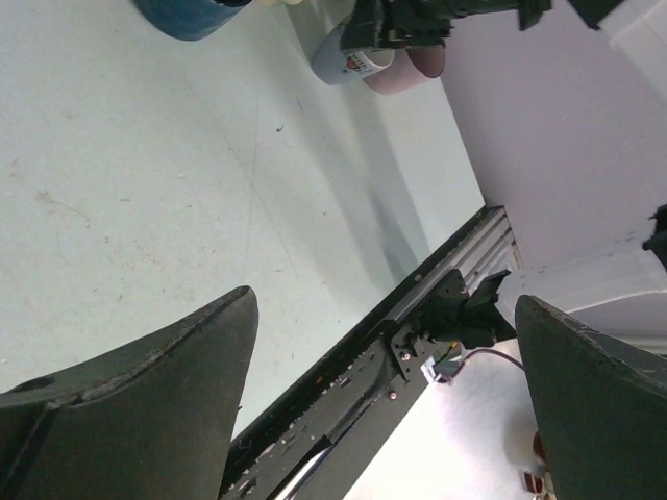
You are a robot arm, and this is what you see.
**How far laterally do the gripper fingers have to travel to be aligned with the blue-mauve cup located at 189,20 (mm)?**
178 mm to the left

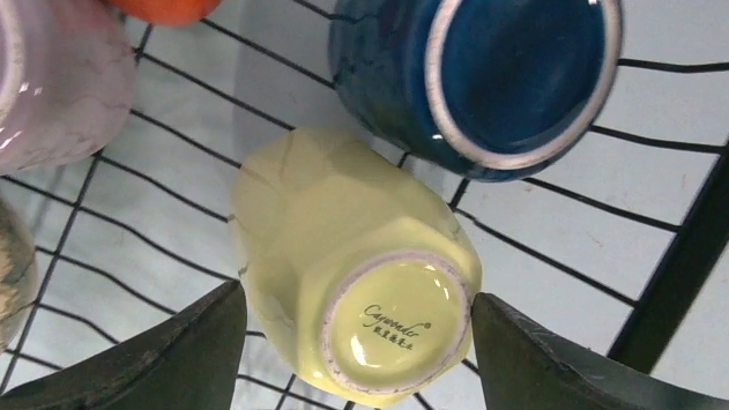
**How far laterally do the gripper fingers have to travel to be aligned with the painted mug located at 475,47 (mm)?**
37 mm to the right

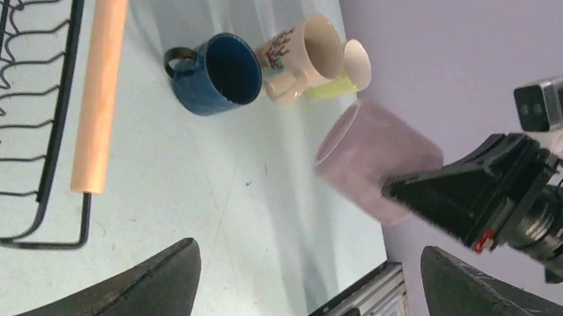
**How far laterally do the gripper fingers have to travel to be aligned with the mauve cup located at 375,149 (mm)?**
52 mm to the right

